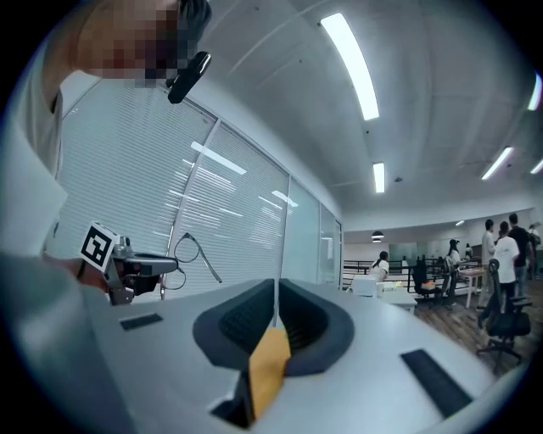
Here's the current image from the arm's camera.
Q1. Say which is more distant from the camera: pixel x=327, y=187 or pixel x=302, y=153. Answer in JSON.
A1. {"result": "pixel x=327, y=187"}

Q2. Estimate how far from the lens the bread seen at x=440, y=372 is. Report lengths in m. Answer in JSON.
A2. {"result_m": null}

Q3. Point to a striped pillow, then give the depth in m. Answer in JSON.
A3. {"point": null, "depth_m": null}

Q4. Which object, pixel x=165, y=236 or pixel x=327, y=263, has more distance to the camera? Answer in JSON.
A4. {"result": "pixel x=327, y=263"}

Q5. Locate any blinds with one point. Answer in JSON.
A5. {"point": [237, 212]}

